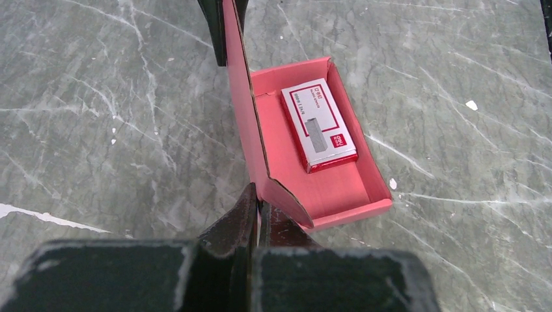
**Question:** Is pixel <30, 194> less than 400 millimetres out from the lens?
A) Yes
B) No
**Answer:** A) Yes

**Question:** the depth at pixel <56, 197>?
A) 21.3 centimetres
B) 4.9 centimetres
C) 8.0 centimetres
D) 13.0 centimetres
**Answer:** A) 21.3 centimetres

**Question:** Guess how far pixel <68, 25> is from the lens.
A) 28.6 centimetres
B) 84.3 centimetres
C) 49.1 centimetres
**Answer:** A) 28.6 centimetres

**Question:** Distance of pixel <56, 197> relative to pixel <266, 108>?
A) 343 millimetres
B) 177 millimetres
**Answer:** B) 177 millimetres

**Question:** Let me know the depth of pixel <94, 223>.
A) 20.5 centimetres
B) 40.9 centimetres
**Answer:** A) 20.5 centimetres

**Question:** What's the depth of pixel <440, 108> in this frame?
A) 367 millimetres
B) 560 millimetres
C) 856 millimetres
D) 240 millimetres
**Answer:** D) 240 millimetres

